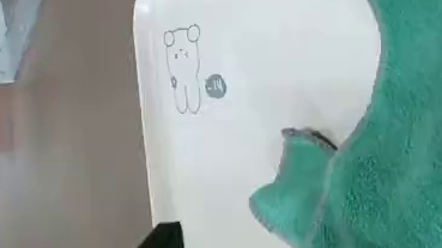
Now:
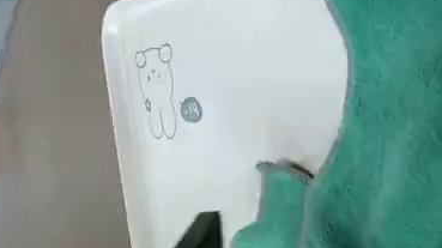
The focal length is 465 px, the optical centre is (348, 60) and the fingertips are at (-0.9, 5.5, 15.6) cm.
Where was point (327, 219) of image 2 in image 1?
[350, 186]
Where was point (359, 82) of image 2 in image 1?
[390, 65]
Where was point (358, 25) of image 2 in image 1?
[392, 14]
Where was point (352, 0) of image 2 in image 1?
out of view
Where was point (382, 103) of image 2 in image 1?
[411, 88]
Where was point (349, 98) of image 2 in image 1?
[379, 79]
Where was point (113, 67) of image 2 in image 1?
[142, 46]
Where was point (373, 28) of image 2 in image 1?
[405, 18]
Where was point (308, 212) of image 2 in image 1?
[329, 178]
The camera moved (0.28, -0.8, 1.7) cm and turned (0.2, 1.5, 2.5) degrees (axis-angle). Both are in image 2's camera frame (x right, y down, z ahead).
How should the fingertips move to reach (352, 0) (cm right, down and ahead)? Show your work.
In image 1: out of view, so can't triangulate
Estimated depth: about 14.6 cm
Right of the camera = (x - centre x) * depth / focal length = (352 - 348) * 14.6 / 465 = 0.1 cm
Down from the camera = (y - centre y) * depth / focal length = (0 - 60) * 14.6 / 465 = -1.9 cm
From the fingertips = (right, down, depth) - fingertips = (0.1, -1.9, 14.6) - (-0.9, 5.5, 15.6) = (1.0, -7.4, -1.0) cm
Would closing now pinch that exact spot? no
